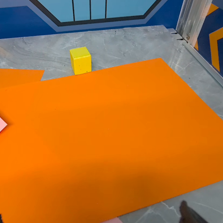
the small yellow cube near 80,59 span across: 3.4 cm.
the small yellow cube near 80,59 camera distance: 29.6 cm.
